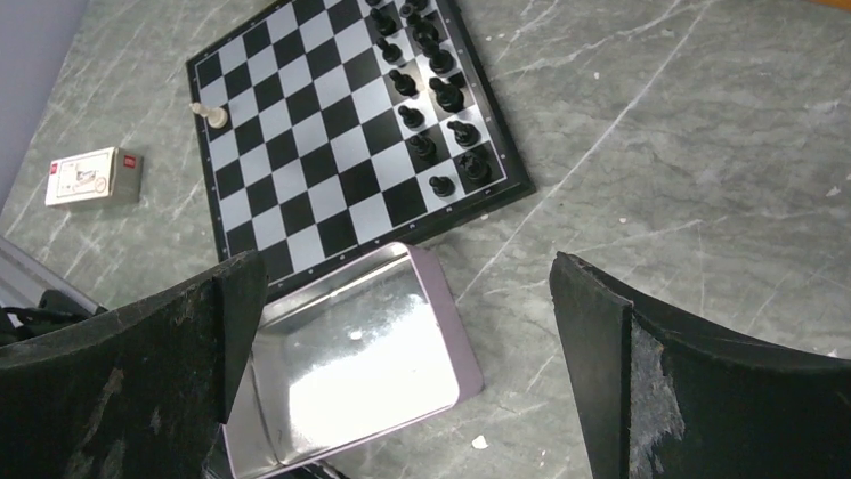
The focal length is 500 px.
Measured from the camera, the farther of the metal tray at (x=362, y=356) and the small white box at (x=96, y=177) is the small white box.
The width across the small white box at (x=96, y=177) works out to 58 millimetres.
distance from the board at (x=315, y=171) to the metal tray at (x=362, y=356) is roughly 157 millimetres
